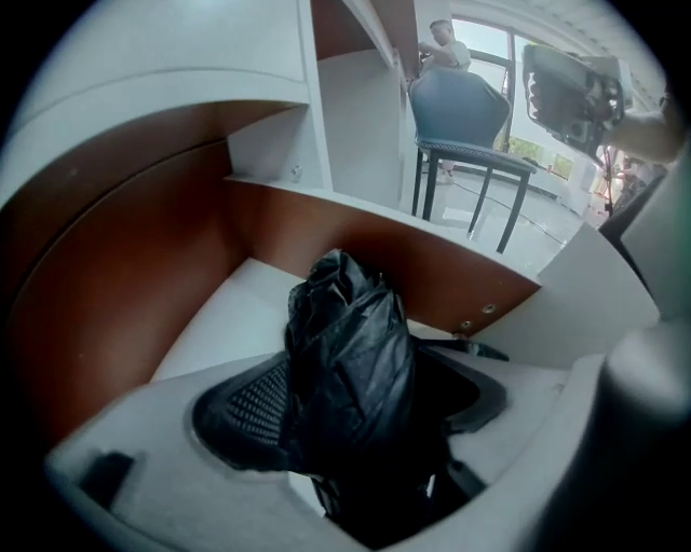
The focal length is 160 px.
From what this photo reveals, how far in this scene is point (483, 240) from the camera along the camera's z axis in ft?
2.262

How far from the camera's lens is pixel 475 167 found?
65.77 inches

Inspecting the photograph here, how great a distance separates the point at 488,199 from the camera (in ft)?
3.456

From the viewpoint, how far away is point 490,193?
111.3cm

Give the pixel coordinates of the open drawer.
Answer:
[118, 322]

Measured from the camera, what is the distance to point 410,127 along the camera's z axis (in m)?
0.590

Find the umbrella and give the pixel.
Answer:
[351, 367]

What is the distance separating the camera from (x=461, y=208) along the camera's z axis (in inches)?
36.63
